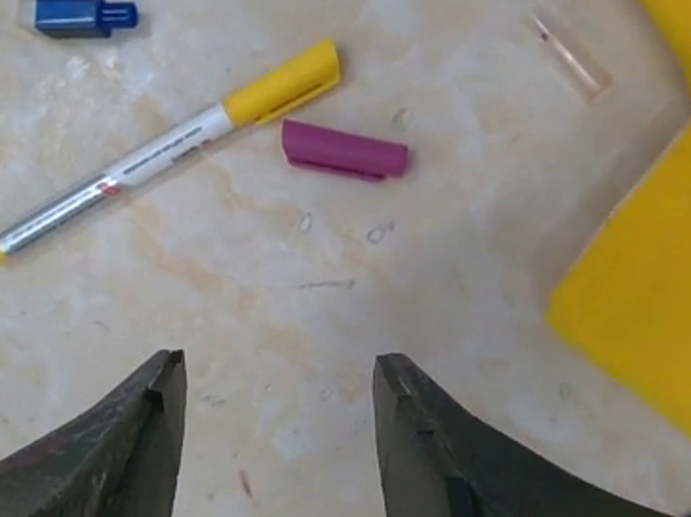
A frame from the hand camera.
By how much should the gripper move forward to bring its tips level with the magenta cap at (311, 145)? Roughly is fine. 10 centimeters forward.
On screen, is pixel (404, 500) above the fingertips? No.
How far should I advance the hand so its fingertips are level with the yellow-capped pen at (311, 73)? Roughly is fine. 12 centimeters.
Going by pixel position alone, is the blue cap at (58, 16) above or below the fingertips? The blue cap at (58, 16) appears above the fingertips in the picture.
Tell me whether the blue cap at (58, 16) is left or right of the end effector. I'd say left.
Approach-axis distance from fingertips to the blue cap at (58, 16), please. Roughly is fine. About 14 centimeters, forward only.
